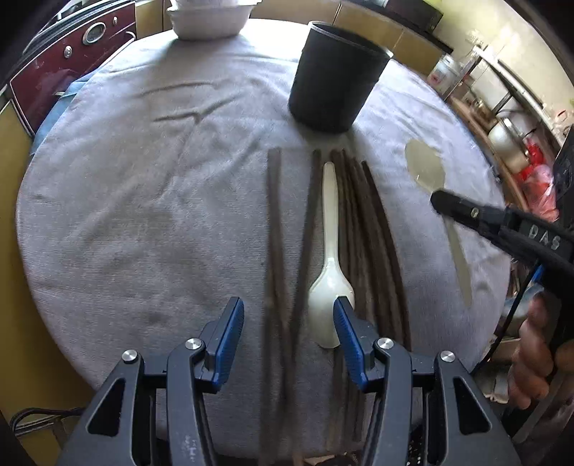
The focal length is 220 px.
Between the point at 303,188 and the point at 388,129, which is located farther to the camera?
the point at 388,129

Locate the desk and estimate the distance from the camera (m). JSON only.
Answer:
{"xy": [126, 215], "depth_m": 0.132}

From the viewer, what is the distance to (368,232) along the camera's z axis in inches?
6.59

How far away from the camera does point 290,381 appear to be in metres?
0.120

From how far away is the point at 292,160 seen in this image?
0.587 ft

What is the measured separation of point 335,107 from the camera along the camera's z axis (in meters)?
0.171

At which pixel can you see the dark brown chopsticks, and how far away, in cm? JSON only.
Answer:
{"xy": [274, 229], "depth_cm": 15.3}

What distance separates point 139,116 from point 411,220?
299mm

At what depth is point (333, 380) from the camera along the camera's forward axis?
4.94 inches

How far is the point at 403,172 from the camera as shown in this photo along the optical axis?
21.0 cm

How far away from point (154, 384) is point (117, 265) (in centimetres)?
9.7

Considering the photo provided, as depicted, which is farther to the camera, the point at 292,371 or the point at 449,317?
the point at 449,317

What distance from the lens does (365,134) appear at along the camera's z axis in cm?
21.9

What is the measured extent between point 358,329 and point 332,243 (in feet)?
0.259

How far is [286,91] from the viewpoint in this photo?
0.219m

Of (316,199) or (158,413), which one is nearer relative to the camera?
(158,413)

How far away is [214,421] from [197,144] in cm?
21.1

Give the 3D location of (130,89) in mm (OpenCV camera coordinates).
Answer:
(-207, -208, 178)

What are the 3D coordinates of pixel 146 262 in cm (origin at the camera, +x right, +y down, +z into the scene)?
(-9.4, 1.1, 12.6)
